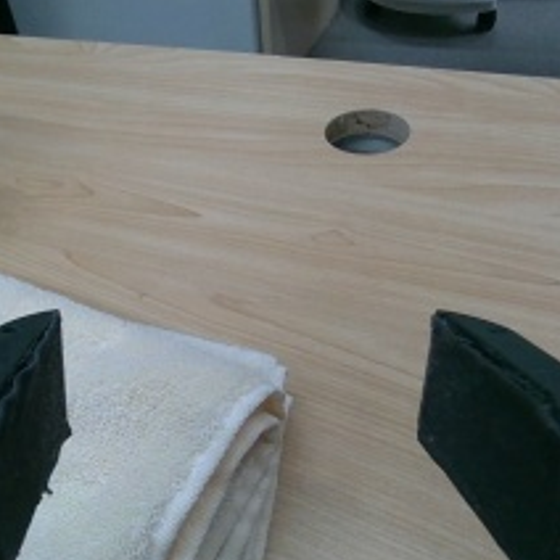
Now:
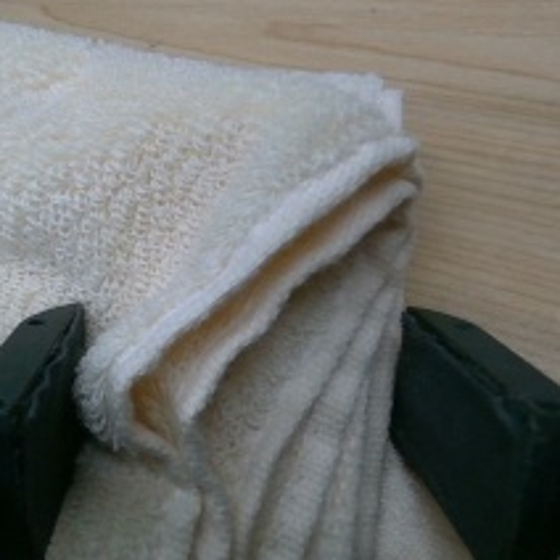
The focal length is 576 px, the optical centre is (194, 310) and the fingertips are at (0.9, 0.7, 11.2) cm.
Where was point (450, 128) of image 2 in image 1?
[312, 380]
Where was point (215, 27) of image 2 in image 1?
[181, 290]
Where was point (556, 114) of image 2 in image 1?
[367, 380]
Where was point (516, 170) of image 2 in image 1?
[344, 410]
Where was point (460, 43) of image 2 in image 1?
[323, 328]
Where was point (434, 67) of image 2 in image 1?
[307, 340]
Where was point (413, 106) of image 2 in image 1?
[294, 365]
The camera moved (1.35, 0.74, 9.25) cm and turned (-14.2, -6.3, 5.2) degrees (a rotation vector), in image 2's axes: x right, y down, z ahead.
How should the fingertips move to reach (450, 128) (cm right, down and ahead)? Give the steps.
Match in image 1: (312, 380)
Lens distortion: small
With the camera's turn undone = (312, 380) rotated by (14.2, 6.3, -5.2) degrees = (380, 222)
Shift in y = 222 - 128 = 94 px
Pixels from centre = 222 - 310 = -88 px
Depth = (focal length * move down - pixels from centre * move ahead) / shift = (576 * 0.74 - (-88) * 9.25) / 94 = (426.24 - (-814)) / 94 = 1240.24 / 94 = 13.2 cm
Right of the camera = (x - centre x) * depth / focal length = (450 - 194) * 13.2 / 576 = 5.9 cm
Down from the camera = (y - centre y) * depth / focal length = (128 - 310) * 13.2 / 576 = -4.2 cm
From the fingertips = (right, down, depth) - fingertips = (5.9, -4.2, 13.2) - (0.9, 0.7, 11.2) = (5.0, -4.9, 2.0) cm
Would the fingertips close on that exact spot? no
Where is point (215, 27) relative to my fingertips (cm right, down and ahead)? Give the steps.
Match in image 1: (181, 290)
Lens distortion: small
With the camera's turn undone = (181, 290) rotated by (14.2, 6.3, -5.2) degrees = (237, 141)
Shift in y = 141 - 27 = 114 px
Pixels from centre = 141 - 310 = -169 px
Depth = (focal length * move down - pixels from centre * move ahead) / shift = (576 * 0.74 - (-169) * 9.25) / 114 = (426.24 - (-1563.25)) / 114 = 1989.49 / 114 = 17.5 cm
Right of the camera = (x - centre x) * depth / focal length = (215 - 194) * 17.5 / 576 = 0.6 cm
Down from the camera = (y - centre y) * depth / focal length = (27 - 310) * 17.5 / 576 = -8.6 cm
From the fingertips = (right, down, depth) - fingertips = (0.6, -8.6, 17.5) - (0.9, 0.7, 11.2) = (-0.3, -9.3, 6.3) cm
Would the fingertips close on that exact spot? no
